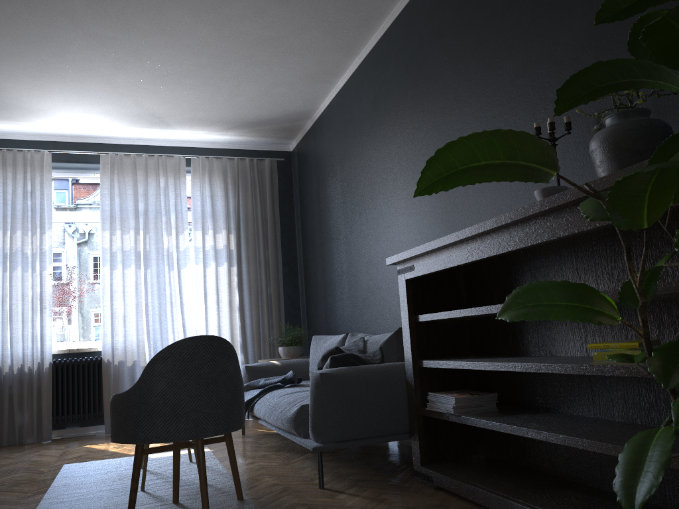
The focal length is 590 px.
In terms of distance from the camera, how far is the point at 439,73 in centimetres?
355

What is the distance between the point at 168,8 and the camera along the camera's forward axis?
12.8 ft

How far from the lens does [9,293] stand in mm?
5459

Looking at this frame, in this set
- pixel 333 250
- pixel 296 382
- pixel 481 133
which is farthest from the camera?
pixel 333 250

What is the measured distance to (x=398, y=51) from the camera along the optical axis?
4074mm

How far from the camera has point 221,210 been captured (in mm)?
6267

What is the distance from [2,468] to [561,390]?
388 cm

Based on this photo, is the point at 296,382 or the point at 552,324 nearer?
the point at 552,324

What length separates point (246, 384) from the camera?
4635mm

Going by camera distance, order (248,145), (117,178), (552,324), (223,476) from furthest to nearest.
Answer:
(248,145)
(117,178)
(223,476)
(552,324)

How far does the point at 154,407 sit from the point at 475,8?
8.53 feet

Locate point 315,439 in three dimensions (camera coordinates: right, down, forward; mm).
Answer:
(-122, 908, 3047)

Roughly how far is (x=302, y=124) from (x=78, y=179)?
244 centimetres

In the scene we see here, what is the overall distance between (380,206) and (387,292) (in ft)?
2.14

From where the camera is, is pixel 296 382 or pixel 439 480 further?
pixel 296 382

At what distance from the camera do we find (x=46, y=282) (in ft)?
18.3

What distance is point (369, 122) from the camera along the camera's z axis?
15.1 feet

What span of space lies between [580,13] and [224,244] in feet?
14.7

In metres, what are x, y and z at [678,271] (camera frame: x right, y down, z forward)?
(1.14, 0.03, 1.98)

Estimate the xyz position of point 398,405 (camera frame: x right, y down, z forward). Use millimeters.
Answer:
(314, 753, 3114)

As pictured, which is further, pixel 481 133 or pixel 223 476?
pixel 223 476

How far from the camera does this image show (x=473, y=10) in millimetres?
3192

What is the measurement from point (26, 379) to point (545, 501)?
4.85 m
